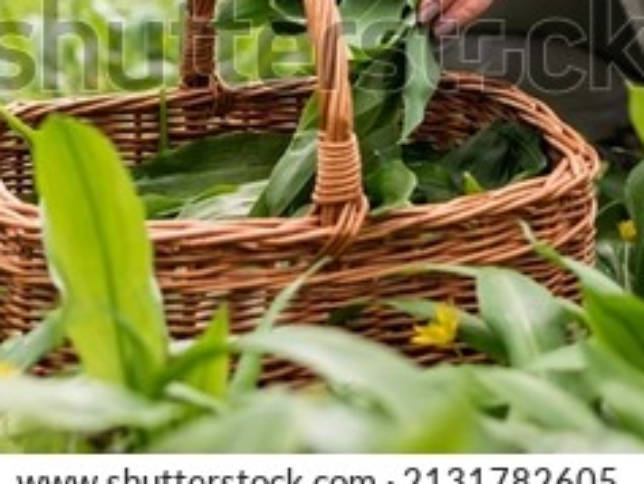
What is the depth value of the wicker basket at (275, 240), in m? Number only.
1.20

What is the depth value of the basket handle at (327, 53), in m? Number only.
1.22

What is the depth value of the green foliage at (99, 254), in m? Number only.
1.14

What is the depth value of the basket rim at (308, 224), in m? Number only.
1.21

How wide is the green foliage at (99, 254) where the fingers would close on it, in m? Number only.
0.05

